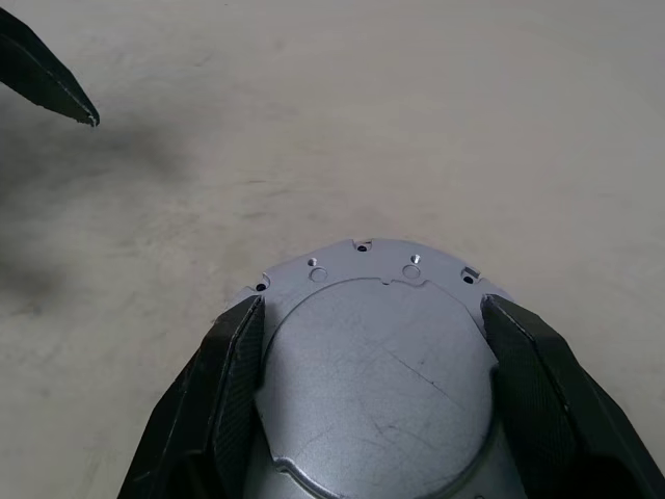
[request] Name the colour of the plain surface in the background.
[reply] The surface is a greyish beige.
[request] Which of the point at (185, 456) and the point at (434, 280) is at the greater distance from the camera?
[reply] the point at (434, 280)
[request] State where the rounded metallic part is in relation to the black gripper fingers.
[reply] The rounded metallic part is between the two black gripper fingers.
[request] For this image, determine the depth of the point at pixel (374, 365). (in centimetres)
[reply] 9.1 cm
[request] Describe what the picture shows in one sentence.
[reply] A scratched grey metallic part with a rounded edge sits between two black gripper fingers above a plain beige surface, with a dark pointed object poking in at the top left.
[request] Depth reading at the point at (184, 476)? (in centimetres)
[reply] 6.0 cm
